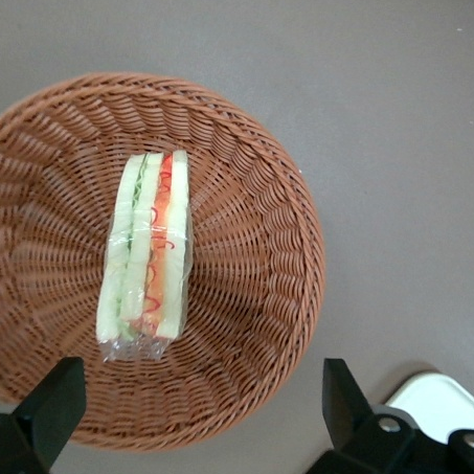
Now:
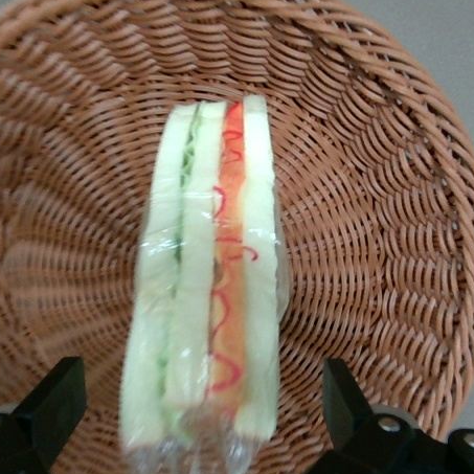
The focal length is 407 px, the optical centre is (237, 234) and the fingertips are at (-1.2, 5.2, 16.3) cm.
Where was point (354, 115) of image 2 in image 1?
[242, 163]
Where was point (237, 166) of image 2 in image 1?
[165, 195]
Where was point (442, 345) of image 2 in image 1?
[297, 306]
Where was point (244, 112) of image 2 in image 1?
[172, 161]
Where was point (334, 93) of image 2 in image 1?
[230, 149]
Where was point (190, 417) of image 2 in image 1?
[132, 326]
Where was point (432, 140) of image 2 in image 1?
[281, 181]
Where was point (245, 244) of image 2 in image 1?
[167, 239]
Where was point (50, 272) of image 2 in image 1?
[45, 263]
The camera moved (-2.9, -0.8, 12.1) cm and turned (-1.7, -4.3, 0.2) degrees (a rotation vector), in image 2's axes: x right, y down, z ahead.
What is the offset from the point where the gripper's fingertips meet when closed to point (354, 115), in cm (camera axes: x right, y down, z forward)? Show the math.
Same point in image 1: (242, 163)
Lens distortion: small
Corrected for the turn = (242, 163) rotated by (1.7, 4.3, -0.2) degrees = (272, 150)
Parallax in x = 272 - 354 = -82 px
Pixels from centre = 272 - 237 = 35 px
Depth = (focal length * move right - pixels from centre * move ahead) / parallax = (407 * (-2.9) - 35 * 12.1) / (-82) = (-1180.3 - 423.5) / (-82) = -1603.8 / (-82) = 19.6 cm
Right of the camera = (x - centre x) * depth / focal length = (354 - 237) * 19.6 / 407 = 5.6 cm
Down from the camera = (y - centre y) * depth / focal length = (115 - 234) * 19.6 / 407 = -5.7 cm
Offset = (right, down, depth) - fingertips = (5.6, -5.7, 19.6) - (-1.2, 5.2, 16.3) = (6.8, -10.9, 3.3) cm
Would the fingertips close on that exact spot? no
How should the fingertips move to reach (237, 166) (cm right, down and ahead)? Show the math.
Same point in image 1: (165, 195)
Lens distortion: small
Corrected for the turn = (165, 195) rotated by (1.7, 4.3, -0.2) degrees = (196, 183)
Parallax in x = 196 - 237 = -41 px
Pixels from centre = 196 - 237 = -41 px
Depth = (focal length * move right - pixels from centre * move ahead) / parallax = (407 * (-2.9) - (-41) * 12.1) / (-41) = (-1180.3 - (-496.1)) / (-41) = -684.2 / (-41) = 16.7 cm
Right of the camera = (x - centre x) * depth / focal length = (237 - 237) * 16.7 / 407 = 0.0 cm
Down from the camera = (y - centre y) * depth / focal length = (166 - 234) * 16.7 / 407 = -2.8 cm
Offset = (right, down, depth) - fingertips = (0.0, -2.8, 16.7) - (-1.2, 5.2, 16.3) = (1.2, -8.0, 0.4) cm
Would the fingertips close on that exact spot? no
